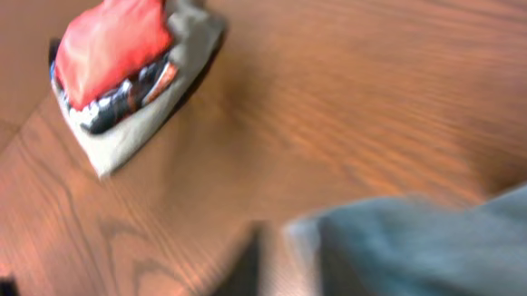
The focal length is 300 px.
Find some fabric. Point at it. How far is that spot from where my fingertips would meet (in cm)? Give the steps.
Where the fingertips would meet: pixel (287, 243), depth ≈ 9.5 cm
Fabric: pixel (118, 36), depth ≈ 42.1 cm
Ahead = object depth − fingertip depth = 42.1 − 9.5 = 32.6 cm
Right of the fingertips ≈ -24.4 cm
Down from the fingertips ≈ -17.6 cm
Total distance = √(ahead² + right² + down²) = √(32.6² + (-24.4)² + (-17.6)²) = 44.4 cm
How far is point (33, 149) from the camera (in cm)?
64.1
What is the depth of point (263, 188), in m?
0.329
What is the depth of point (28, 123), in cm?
71.3
